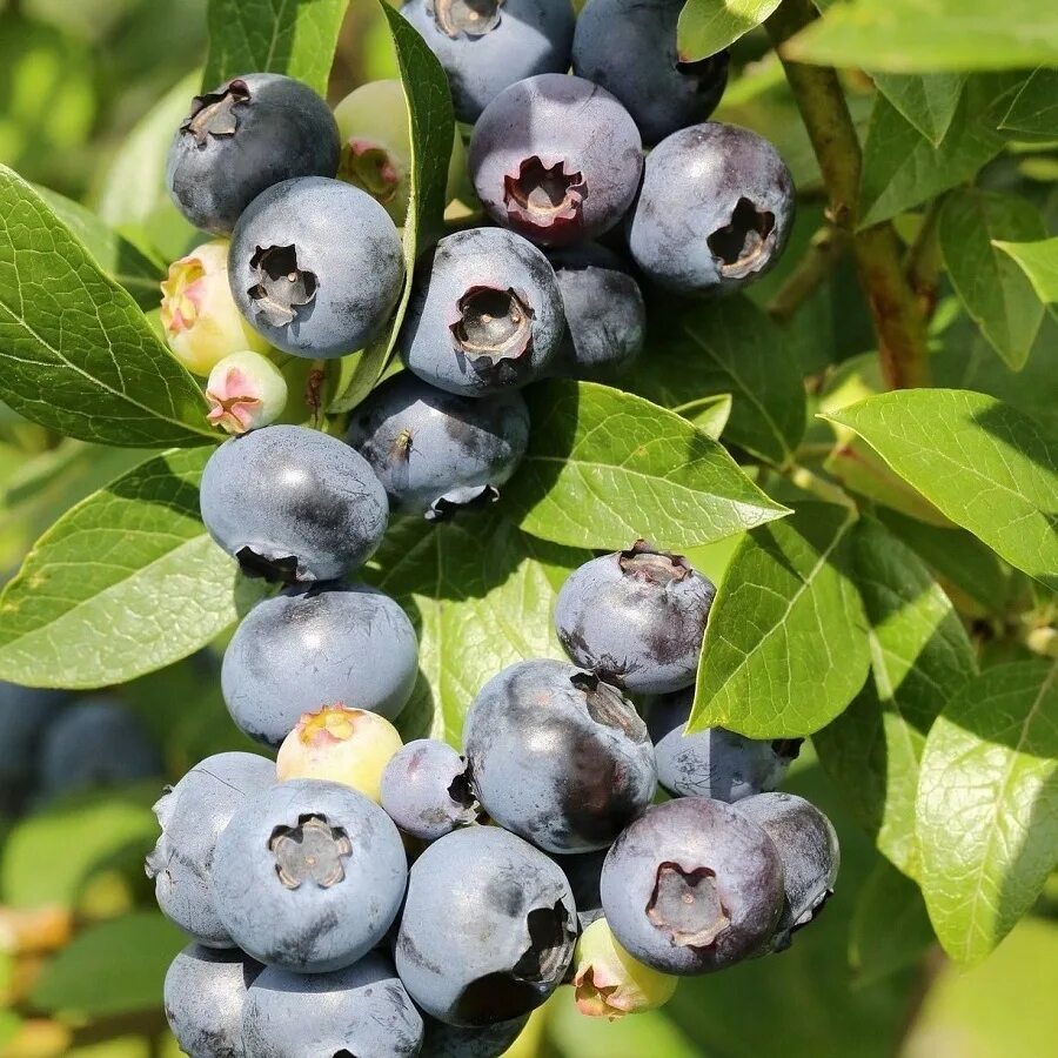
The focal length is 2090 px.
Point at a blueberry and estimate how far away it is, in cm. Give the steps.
Location: (557, 756)
Edge pixels: (487, 683), (625, 824)
Size in the image = sqrt((625 - 487)^2 + (824 - 683)^2) = 197 px
Physical size ≈ 1.5 cm
Distance = focal length * physical size / size in the image = 2090 * 1.5 / 197 = 15.9 cm
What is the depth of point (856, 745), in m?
0.189
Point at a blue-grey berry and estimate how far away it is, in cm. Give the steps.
Location: (309, 876)
Edge pixels: (236, 942), (380, 810)
Size in the image = sqrt((380 - 236)^2 + (942 - 810)^2) = 195 px
Physical size ≈ 1.4 cm
Distance = focal length * physical size / size in the image = 2090 * 1.4 / 195 = 15.0 cm
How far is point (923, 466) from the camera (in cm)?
16.0
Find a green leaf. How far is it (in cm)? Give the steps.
Location: (894, 689)
Edge pixels: (883, 851), (904, 548)
Size in the image = sqrt((904 - 883)^2 + (851 - 548)^2) = 304 px
Physical size ≈ 2.8 cm
Distance = focal length * physical size / size in the image = 2090 * 2.8 / 304 = 19.2 cm
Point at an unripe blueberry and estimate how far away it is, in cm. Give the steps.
Location: (205, 310)
Edge pixels: (194, 249), (212, 369)
Size in the image = sqrt((212 - 194)^2 + (369 - 249)^2) = 121 px
Physical size ≈ 1.0 cm
Distance = focal length * physical size / size in the image = 2090 * 1.0 / 121 = 17.3 cm
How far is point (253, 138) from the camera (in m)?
0.170
